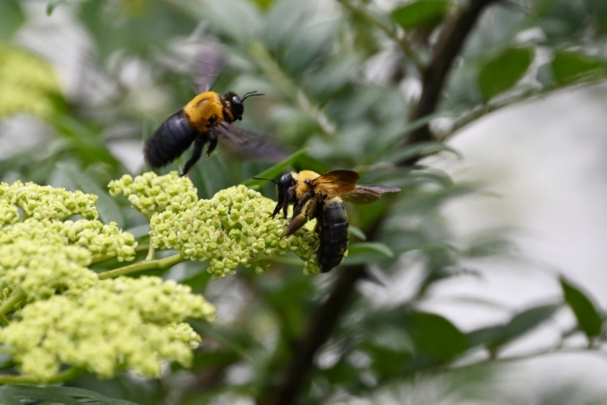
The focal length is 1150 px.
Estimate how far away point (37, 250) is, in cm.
19.4
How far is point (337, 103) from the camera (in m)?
0.31
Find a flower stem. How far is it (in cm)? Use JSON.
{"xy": [144, 267], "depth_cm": 21.4}
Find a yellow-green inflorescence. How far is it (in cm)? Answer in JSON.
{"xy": [215, 224], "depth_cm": 21.4}
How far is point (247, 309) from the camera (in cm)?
38.3
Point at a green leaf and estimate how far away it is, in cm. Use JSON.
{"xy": [512, 327], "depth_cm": 28.9}
